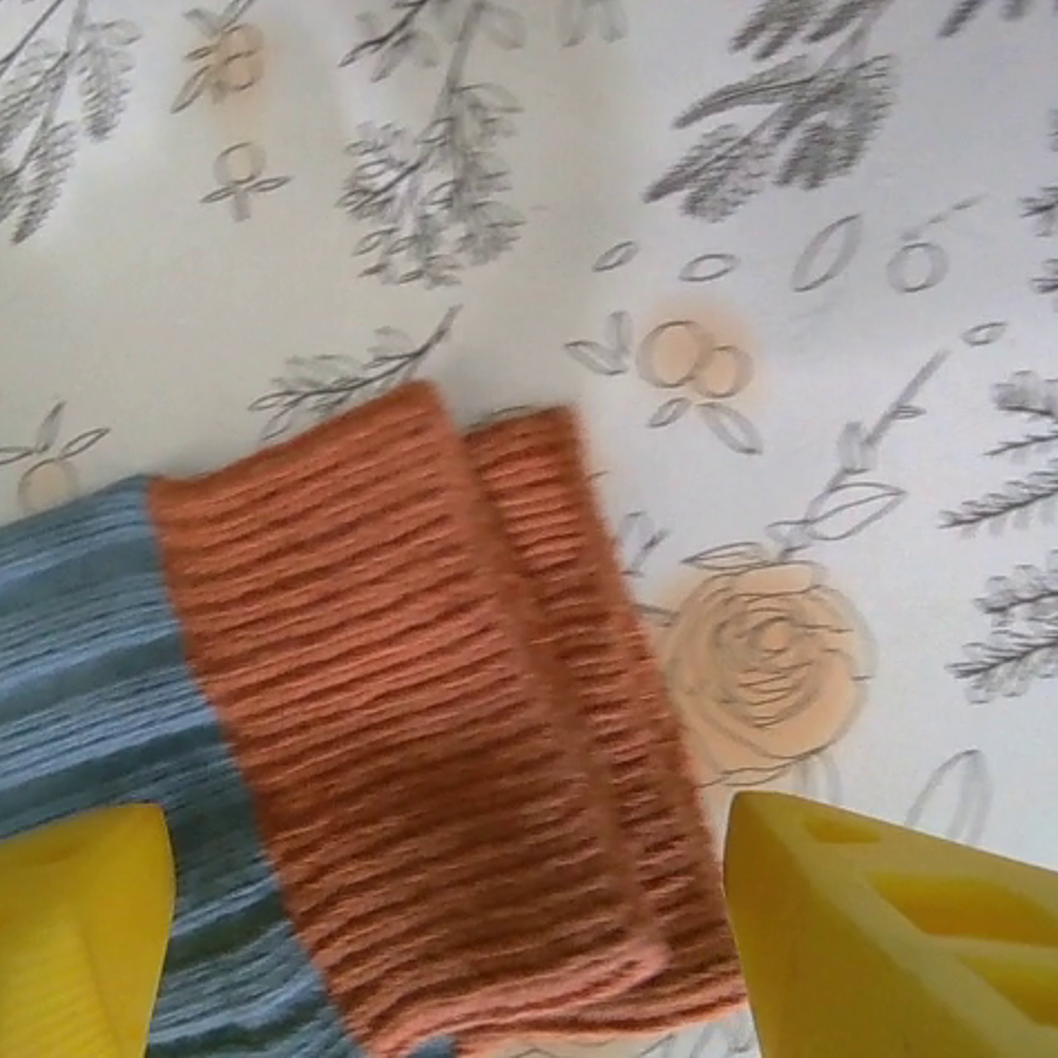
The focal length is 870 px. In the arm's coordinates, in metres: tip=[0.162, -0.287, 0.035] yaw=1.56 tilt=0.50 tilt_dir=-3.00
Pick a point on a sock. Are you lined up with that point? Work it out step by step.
Sock: pixel (286, 646)
Going straight down, the gripper lands at: (446, 821)
Error right in the image ≈ -0.019 m
Error up in the image ≈ 0.021 m
Image right, in the arm's axes = (cos(yaw), sin(yaw)) = (cos(1.56), sin(1.56)) = (0.011, 1.000)
Image up, in the arm's axes = (-sin(yaw), cos(yaw)) = (-1.000, 0.011)
Move = error right * image right + error up * image up = -0.019 * (0.011, 1.000) + 0.021 * (-1.000, 0.011) = (-0.021, -0.019) m
Goal = tip + move = (0.162, -0.287) + (-0.021, -0.019) = (0.141, -0.306) m
Length of the move = sqrt((-0.021)^2 + (-0.019)^2) = 0.028 m
Lined up (within 0.02 m)? 0.028 >= 0.02, so no
